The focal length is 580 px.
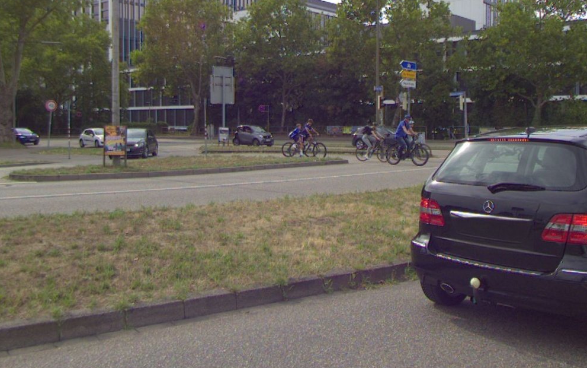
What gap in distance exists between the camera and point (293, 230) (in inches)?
292

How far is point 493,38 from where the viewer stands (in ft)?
139

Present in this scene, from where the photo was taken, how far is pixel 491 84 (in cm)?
4461

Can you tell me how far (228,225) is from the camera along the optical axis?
7.29 meters

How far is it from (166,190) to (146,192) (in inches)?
14.7

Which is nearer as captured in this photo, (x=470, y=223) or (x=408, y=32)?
(x=470, y=223)

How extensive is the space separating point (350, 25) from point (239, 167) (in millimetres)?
33012

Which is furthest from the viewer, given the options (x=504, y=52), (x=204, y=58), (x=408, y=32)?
(x=204, y=58)

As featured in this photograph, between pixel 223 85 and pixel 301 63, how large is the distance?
55.4 ft

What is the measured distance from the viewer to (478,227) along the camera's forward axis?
14.8 feet

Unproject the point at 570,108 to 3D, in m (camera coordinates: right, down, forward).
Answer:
(20.55, -5.34, 43.26)

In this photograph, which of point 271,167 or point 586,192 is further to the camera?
point 271,167

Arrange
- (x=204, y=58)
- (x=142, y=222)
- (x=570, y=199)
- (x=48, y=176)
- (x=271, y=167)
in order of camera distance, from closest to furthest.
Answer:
(x=570, y=199), (x=142, y=222), (x=48, y=176), (x=271, y=167), (x=204, y=58)

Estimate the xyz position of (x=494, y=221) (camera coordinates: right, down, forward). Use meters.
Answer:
(1.52, 0.26, 4.44)

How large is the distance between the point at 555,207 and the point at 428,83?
48.5m

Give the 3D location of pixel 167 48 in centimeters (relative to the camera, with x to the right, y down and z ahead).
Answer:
(-1369, -1408, 6222)

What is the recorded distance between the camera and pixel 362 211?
29.0 feet

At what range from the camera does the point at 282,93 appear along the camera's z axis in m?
57.5

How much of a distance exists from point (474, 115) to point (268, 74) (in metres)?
24.8

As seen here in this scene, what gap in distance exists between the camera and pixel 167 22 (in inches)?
2413

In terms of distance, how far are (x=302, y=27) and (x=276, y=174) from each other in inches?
1706

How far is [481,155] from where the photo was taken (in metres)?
5.40

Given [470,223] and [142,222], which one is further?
[142,222]
